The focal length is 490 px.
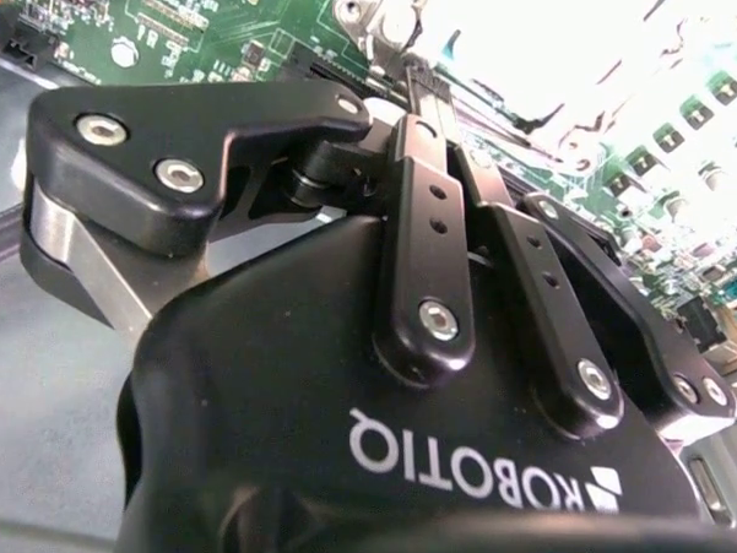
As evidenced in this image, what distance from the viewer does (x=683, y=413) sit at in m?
0.078

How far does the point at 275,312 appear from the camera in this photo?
0.207 ft

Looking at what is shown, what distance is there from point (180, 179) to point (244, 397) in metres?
0.035

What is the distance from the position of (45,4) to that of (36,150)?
0.101 meters

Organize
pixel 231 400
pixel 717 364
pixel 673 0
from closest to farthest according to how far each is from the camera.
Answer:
pixel 231 400
pixel 673 0
pixel 717 364

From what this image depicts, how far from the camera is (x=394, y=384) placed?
6.2cm

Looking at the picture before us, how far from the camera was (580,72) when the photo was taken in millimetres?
140

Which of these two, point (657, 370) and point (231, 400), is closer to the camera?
point (231, 400)

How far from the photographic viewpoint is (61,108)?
0.225 ft

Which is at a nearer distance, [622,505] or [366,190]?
[622,505]

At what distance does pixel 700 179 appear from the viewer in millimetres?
173

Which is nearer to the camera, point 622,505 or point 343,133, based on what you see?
point 622,505

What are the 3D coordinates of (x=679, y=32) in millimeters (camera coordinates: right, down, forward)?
(87, -68, 133)

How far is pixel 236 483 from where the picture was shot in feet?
0.151

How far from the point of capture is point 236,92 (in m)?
0.091

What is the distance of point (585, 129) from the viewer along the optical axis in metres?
0.155

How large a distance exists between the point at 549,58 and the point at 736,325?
159 mm

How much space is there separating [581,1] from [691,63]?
0.044 metres

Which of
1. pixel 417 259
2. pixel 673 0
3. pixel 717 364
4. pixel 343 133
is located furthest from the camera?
pixel 717 364

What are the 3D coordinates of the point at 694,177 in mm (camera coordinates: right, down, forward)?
(117, -36, 172)

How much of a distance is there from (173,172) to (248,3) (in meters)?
0.089

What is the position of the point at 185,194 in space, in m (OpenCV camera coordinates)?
(-0.026, -0.012, 0.069)

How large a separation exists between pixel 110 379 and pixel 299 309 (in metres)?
0.063
